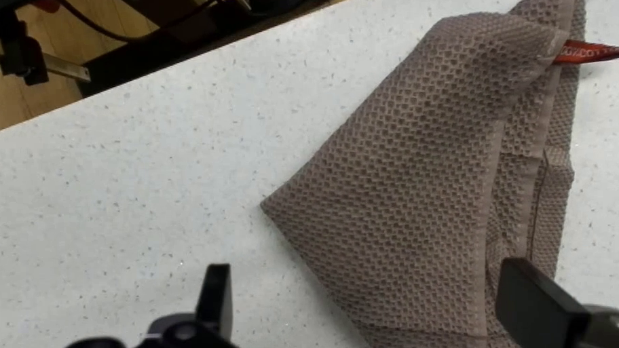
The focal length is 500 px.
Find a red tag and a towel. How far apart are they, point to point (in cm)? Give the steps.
Red tag: pixel (590, 53), depth: about 29.7 cm
Towel: pixel (410, 189), depth: about 32.0 cm
Gap in the image plane: about 12.9 cm
Depth gap = 32.0 - 29.7 = 2.3 cm
Distance = sqrt(gap in the image plane^2 + depth gap^2) = sqrt(12.9^2 + 2.3^2) = 13.1 cm
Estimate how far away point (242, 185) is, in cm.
34.0
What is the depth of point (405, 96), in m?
0.30
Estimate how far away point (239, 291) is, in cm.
35.4
